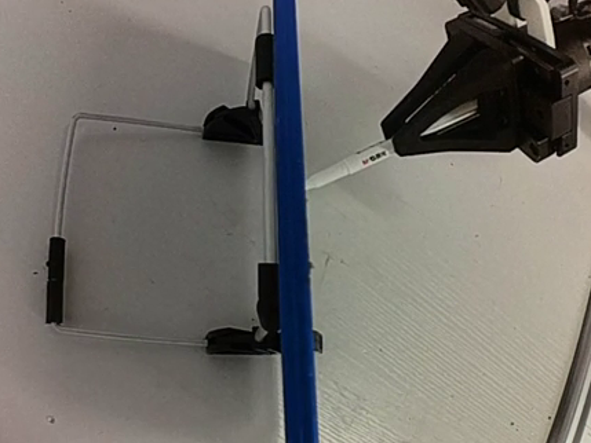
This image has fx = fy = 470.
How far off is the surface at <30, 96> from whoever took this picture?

31.4 cm.

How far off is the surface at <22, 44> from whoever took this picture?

32.9 cm.

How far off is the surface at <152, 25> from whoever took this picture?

37.3 cm.

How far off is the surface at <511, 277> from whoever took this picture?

38.3 cm.

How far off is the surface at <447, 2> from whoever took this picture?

52.5 cm.

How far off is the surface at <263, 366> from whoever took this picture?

29.2 cm.

